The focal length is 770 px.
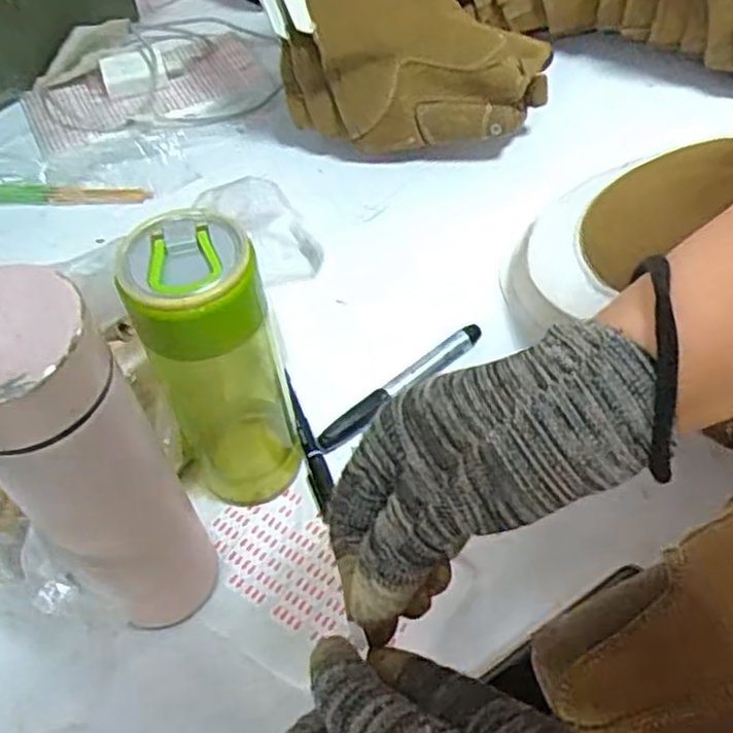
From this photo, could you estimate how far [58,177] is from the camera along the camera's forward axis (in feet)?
2.227

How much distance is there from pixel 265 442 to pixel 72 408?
0.709 feet

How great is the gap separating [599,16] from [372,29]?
0.236 meters

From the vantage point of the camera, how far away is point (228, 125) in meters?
0.719

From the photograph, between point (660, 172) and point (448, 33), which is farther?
point (448, 33)

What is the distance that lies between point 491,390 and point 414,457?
34mm

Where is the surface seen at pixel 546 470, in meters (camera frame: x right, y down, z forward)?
(0.056, 0.033, 0.243)

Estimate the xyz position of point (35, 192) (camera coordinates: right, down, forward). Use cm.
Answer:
(-28.7, -15.2, 67.1)

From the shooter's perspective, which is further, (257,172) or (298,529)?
(257,172)

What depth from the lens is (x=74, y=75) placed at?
75.7 cm

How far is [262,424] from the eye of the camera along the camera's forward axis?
0.484 metres

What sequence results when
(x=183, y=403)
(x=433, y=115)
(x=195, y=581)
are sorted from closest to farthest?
(x=195, y=581), (x=183, y=403), (x=433, y=115)

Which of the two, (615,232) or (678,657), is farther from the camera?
(615,232)

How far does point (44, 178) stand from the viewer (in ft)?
2.218

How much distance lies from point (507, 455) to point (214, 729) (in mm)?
257

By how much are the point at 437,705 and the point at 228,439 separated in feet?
0.831

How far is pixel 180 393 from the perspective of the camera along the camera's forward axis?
461mm

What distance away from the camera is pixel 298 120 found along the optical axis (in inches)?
26.89

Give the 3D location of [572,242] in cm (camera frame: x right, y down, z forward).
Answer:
(13.7, -8.3, 51.4)

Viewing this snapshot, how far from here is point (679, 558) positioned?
34.7cm

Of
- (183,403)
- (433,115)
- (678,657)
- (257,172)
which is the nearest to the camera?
(678,657)

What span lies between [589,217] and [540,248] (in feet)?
0.129

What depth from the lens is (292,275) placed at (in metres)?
0.417
